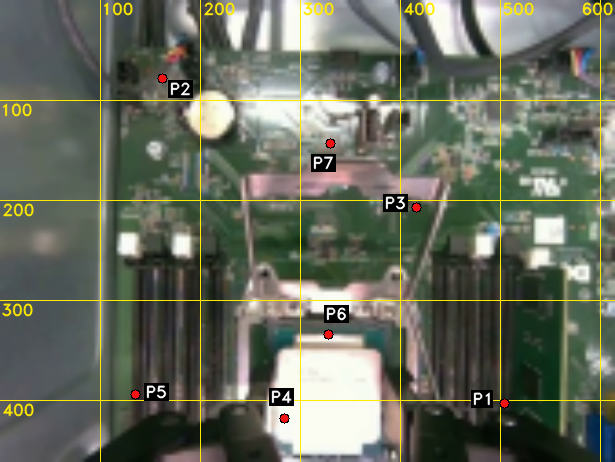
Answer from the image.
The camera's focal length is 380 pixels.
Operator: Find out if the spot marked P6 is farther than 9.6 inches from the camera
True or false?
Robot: false
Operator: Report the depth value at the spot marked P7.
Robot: 6.4 inches
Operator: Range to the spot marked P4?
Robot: 5.8 inches
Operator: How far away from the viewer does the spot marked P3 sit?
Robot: 6.4 inches
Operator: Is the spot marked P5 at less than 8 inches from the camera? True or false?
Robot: true
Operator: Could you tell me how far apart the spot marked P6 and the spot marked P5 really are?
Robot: 3.4 inches
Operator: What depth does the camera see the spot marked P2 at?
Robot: 6.4 inches
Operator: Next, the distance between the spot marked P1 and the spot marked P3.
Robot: 3.6 inches
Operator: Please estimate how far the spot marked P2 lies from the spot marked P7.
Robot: 3.0 inches
